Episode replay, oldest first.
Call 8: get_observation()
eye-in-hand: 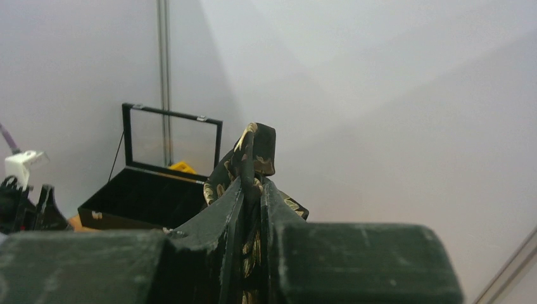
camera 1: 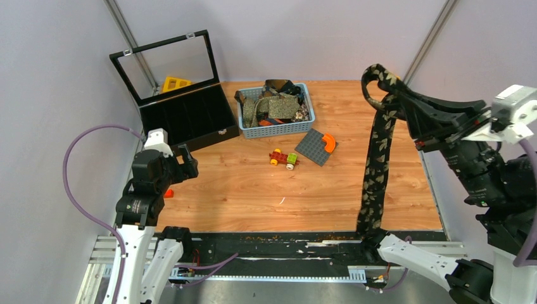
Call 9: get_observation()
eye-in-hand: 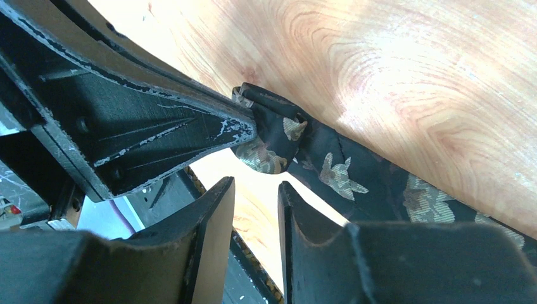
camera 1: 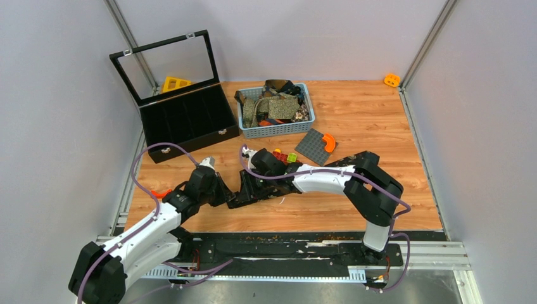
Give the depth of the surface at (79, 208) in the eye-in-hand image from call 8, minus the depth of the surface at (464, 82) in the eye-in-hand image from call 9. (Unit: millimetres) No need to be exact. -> 679mm
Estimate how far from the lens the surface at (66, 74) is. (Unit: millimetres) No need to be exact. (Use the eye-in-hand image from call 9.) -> approx. 98mm
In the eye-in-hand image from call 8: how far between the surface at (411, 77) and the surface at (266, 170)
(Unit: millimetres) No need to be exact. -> approx. 635mm
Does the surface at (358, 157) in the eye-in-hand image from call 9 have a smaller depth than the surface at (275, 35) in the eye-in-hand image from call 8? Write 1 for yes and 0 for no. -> 1
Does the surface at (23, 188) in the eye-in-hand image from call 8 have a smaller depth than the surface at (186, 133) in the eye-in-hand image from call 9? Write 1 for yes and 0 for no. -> 0
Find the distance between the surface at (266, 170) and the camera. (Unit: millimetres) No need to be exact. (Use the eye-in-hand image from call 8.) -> approx. 151mm
